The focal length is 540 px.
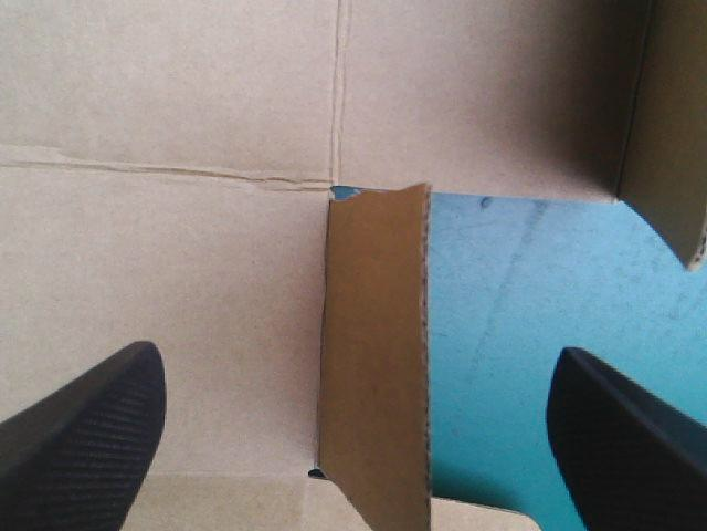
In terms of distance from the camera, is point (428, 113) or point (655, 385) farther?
point (655, 385)

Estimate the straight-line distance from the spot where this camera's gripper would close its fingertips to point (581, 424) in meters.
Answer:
0.046

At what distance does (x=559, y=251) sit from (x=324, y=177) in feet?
0.307

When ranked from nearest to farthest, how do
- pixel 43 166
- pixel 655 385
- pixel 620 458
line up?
pixel 620 458
pixel 43 166
pixel 655 385

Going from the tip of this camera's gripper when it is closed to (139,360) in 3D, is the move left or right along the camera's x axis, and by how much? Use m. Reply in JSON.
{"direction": "left", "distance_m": 0.043}

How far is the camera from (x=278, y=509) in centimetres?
21.7

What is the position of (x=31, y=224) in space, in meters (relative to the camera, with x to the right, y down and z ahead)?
(-0.106, -0.005, 0.181)

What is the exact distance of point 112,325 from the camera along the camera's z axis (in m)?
0.192

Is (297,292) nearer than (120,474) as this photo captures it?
No

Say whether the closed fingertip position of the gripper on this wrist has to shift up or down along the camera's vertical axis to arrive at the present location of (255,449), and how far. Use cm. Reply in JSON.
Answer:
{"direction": "down", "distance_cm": 4.8}

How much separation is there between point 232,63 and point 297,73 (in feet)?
0.069

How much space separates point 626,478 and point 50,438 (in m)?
0.091

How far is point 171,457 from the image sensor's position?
20.6cm

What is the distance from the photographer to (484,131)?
193mm

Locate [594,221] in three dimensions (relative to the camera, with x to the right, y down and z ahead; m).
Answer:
(0.091, -0.007, 0.206)

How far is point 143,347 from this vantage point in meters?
0.113

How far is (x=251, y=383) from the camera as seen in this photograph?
8.01 inches

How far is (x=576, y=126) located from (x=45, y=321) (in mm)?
198

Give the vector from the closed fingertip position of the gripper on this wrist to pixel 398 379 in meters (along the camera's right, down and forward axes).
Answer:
(0.010, 0.002, 0.009)

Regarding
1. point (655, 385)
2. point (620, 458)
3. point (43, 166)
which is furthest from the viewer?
point (655, 385)

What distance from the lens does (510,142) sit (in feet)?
0.641

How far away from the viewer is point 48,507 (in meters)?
0.079

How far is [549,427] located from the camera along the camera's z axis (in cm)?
12.3

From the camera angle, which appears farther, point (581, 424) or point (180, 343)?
point (180, 343)

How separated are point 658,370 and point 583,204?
79 millimetres

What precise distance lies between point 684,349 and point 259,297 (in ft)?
0.563

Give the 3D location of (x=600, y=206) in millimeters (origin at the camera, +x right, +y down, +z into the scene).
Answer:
(93, -12, 205)
